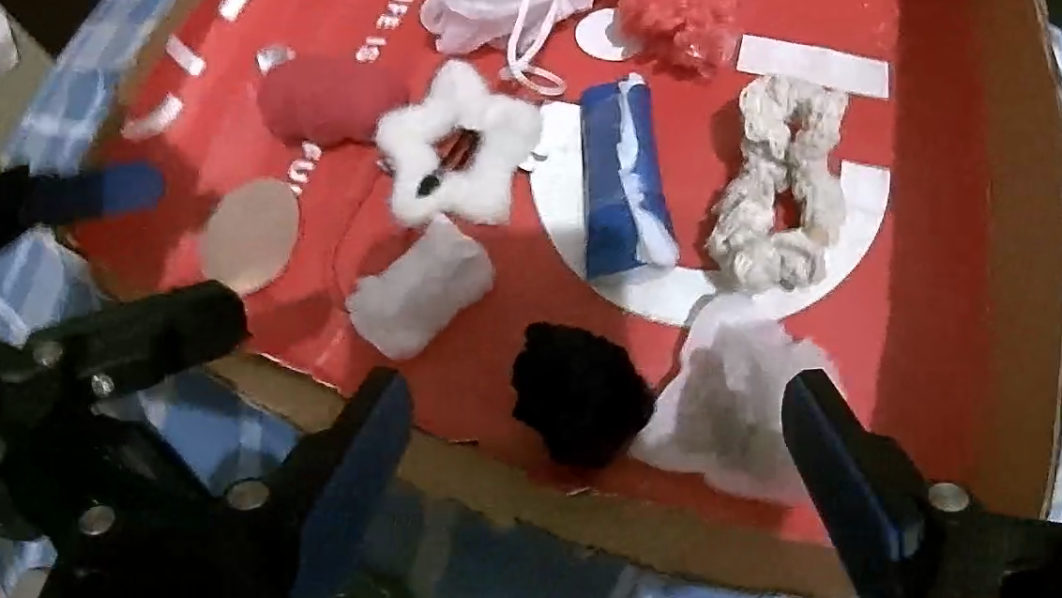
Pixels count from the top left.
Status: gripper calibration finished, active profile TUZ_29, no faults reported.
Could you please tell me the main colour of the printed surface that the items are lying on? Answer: Red
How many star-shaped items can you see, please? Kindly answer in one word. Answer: One
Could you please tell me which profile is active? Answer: TUZ_29
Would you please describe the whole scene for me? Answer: An assortment of small, mostly soft-looking items lies on a red printed surface with white lettering and brown cardboard edges. Among them are a fluffy white star, a fuzzy black clump, a blue wrapped item and some crumpled pale material. Dark gripper parts show in the foreground, and a blue and white checked cloth lies underneath.
Determine whether the black pom-pom at (581, 405) is narrower than 2 cm. Answer: no
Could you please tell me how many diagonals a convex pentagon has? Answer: A convex pentagon has five diagonals.
